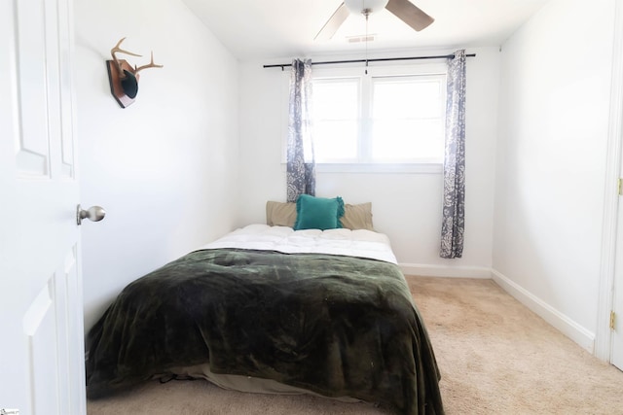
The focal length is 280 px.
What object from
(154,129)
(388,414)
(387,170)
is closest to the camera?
(388,414)

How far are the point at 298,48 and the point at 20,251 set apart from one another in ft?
10.7

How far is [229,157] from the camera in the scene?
3.34 m

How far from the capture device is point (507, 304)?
2.54 m

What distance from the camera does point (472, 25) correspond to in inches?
106

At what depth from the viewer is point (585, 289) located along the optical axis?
1.89 meters

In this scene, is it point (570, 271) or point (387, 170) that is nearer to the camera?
point (570, 271)

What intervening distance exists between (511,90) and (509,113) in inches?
8.5

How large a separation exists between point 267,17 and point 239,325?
262 cm

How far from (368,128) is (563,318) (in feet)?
8.09

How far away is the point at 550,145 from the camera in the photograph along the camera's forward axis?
225 cm

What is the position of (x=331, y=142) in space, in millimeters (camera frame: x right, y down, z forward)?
(244, -799, 3473)

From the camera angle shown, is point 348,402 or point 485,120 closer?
point 348,402

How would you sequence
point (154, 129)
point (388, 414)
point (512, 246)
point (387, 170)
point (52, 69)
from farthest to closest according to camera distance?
1. point (387, 170)
2. point (512, 246)
3. point (154, 129)
4. point (388, 414)
5. point (52, 69)

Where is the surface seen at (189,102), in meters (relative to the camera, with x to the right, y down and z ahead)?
(-1.06, -0.92, 2.47)

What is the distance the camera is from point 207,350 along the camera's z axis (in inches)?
55.7

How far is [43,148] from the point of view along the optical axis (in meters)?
0.66

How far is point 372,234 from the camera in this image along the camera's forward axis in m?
2.80

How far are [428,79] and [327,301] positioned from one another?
118 inches

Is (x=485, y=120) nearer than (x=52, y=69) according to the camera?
No

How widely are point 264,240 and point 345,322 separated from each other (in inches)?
50.9

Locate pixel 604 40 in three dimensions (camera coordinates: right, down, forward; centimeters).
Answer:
(183, -105, 177)

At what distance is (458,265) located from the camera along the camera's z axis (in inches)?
129
